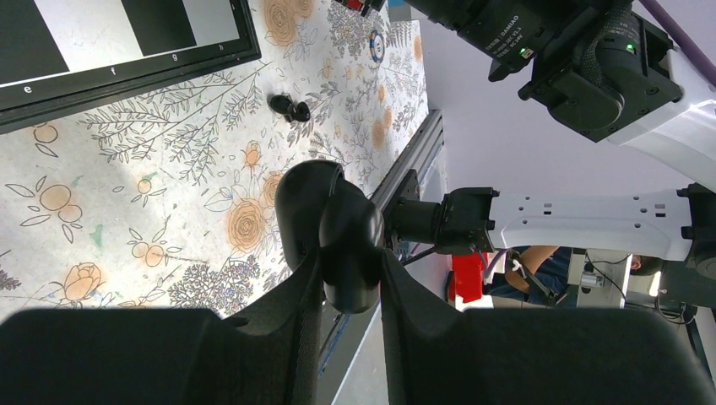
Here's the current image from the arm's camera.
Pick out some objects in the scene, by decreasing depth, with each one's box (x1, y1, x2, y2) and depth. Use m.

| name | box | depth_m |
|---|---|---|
| black chess piece | [293, 102, 311, 122] | 0.317 |
| black chess piece | [268, 94, 296, 122] | 0.296 |
| black and white chessboard | [0, 0, 258, 112] | 0.146 |

